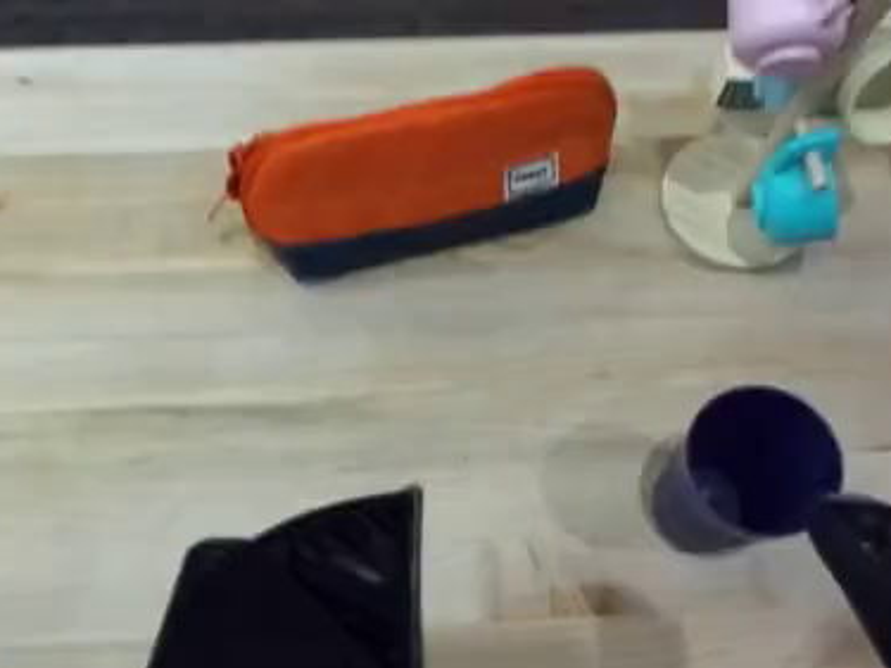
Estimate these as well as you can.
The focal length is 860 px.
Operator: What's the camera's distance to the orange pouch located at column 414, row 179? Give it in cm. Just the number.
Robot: 50.2
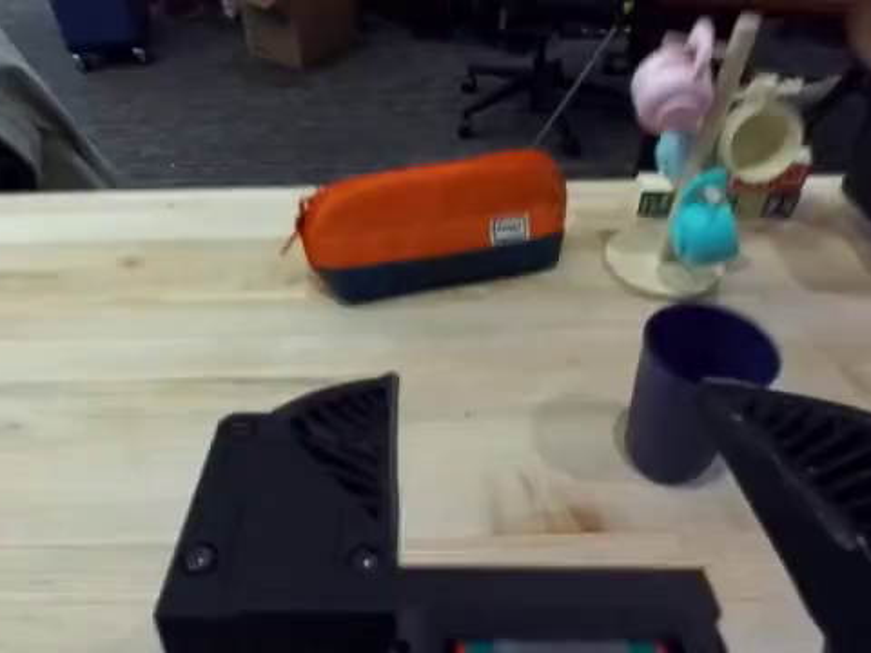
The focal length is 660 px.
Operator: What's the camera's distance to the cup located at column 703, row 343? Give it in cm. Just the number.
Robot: 42.4
